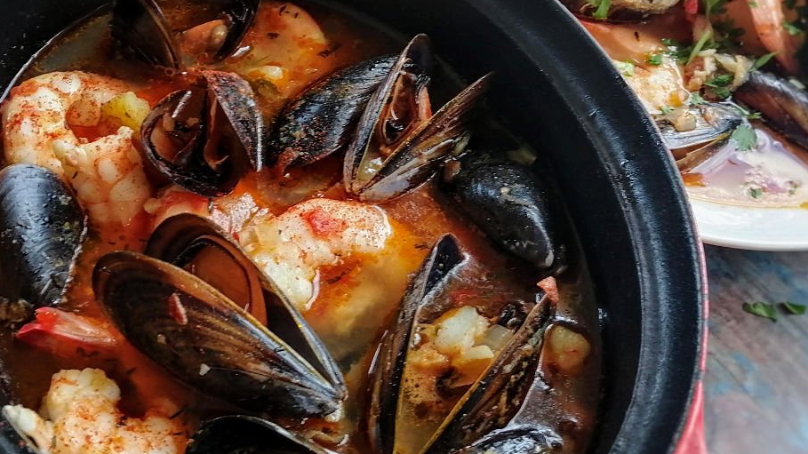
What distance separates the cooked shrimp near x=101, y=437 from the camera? 0.278 m.
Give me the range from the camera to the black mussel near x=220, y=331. 0.283 m.
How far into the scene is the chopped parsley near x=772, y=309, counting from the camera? 0.371 m.
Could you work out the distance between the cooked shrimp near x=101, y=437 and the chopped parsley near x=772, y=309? 0.223 m.
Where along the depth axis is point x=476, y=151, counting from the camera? 0.339 m.
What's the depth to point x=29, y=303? 0.305 m.
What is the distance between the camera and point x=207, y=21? 0.372 m.
